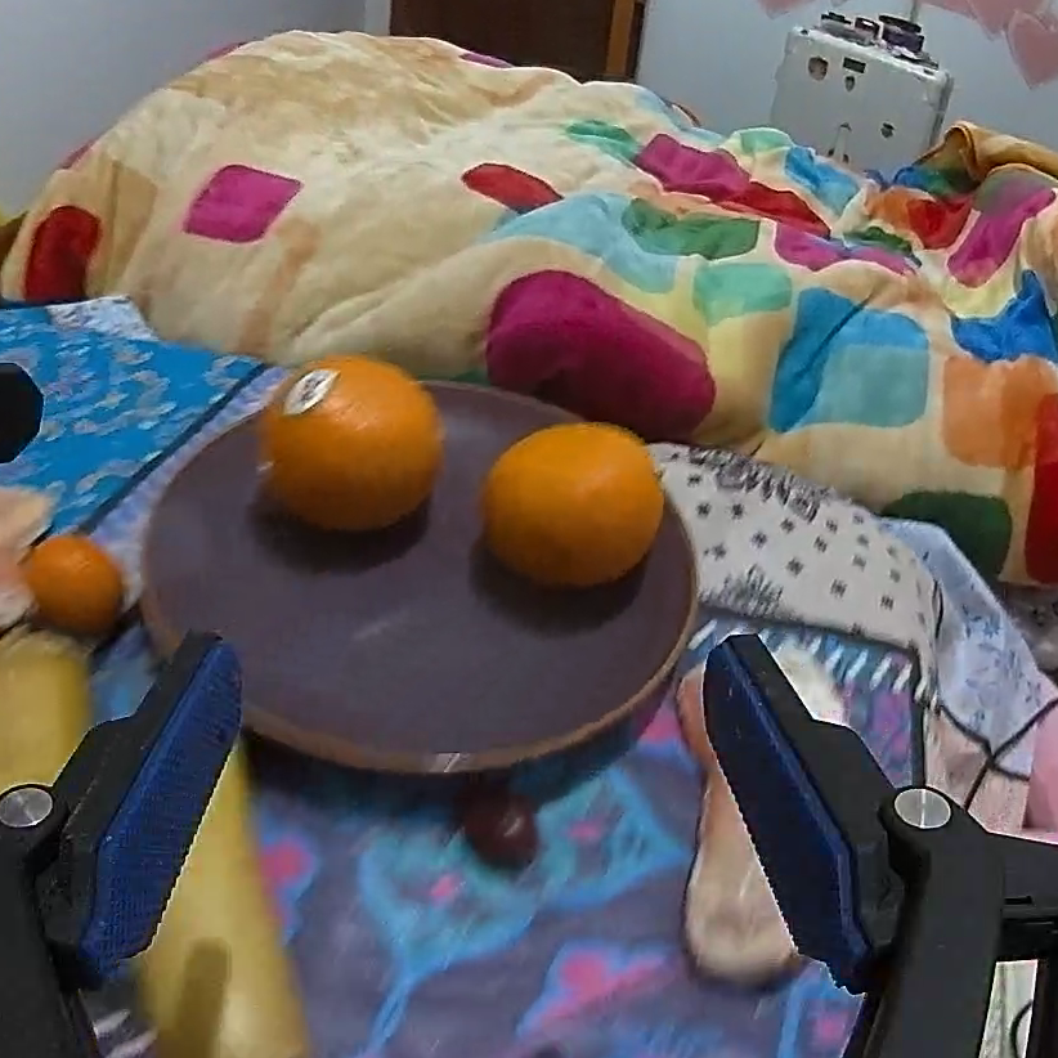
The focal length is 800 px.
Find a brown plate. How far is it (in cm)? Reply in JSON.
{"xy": [394, 653], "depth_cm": 25.4}
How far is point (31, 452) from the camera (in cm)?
33.2
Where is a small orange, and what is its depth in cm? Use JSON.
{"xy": [350, 438], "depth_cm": 27.4}
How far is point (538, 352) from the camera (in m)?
0.50
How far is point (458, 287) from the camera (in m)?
0.53
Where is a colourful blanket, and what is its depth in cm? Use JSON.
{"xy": [965, 345], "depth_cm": 54.4}
